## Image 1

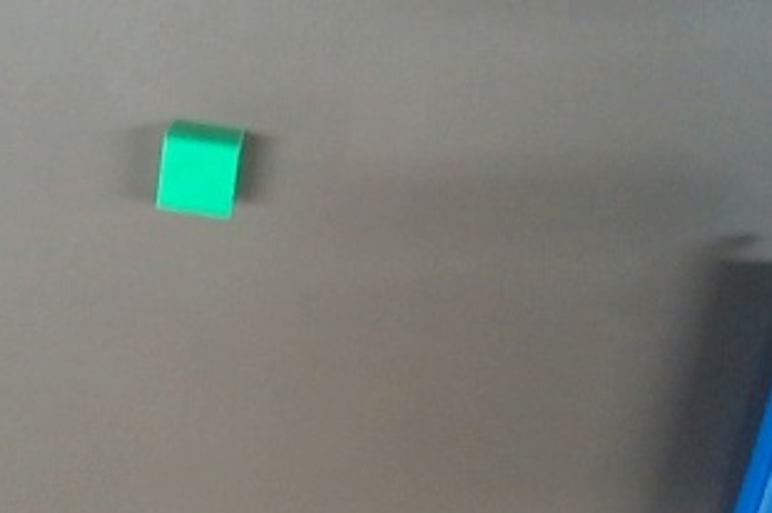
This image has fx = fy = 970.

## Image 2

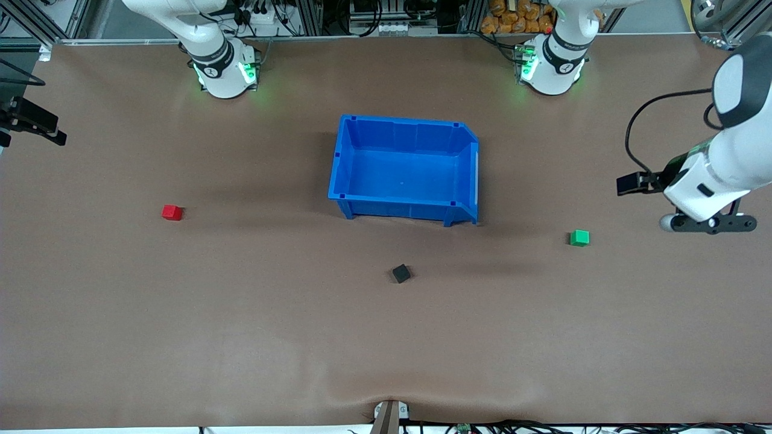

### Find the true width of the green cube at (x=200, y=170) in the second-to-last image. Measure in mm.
37

